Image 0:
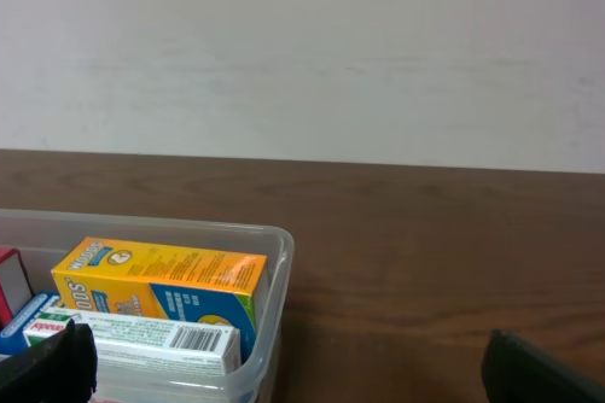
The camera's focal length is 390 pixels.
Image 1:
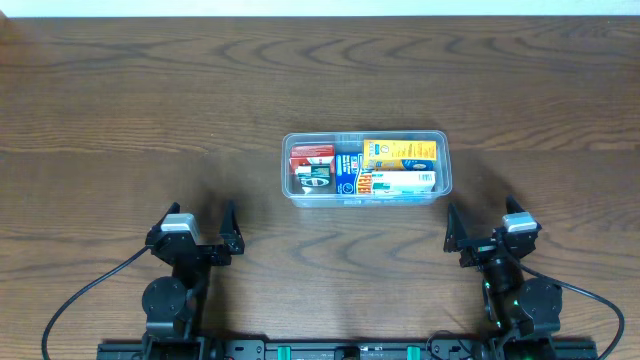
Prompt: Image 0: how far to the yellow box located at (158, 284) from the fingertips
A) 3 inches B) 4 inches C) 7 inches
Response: C)

